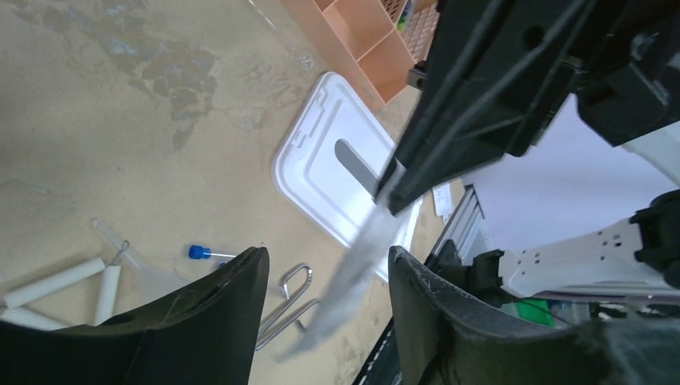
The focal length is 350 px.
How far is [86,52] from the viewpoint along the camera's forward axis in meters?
0.28

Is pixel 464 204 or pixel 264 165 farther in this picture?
pixel 464 204

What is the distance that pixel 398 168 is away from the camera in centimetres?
13.4

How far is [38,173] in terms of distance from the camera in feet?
0.81

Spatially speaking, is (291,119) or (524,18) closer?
(524,18)

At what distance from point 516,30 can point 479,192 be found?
77.2 centimetres

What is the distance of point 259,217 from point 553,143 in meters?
0.63

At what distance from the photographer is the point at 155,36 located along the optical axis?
325 mm

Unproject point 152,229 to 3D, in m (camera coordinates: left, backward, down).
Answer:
(0.169, -0.301, 0.030)

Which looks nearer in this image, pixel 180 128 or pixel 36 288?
pixel 36 288

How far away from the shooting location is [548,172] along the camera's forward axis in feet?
2.43

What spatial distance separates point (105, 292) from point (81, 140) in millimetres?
121

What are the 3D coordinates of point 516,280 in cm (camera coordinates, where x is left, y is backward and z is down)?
(-25.5, -51.1, 12.6)

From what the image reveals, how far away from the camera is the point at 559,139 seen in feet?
2.29

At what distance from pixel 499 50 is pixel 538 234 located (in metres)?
0.82

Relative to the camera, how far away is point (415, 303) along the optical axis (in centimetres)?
9.4

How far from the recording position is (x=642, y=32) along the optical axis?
0.628 feet

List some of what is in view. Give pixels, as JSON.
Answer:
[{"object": "hanging bag", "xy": [365, 244]}]
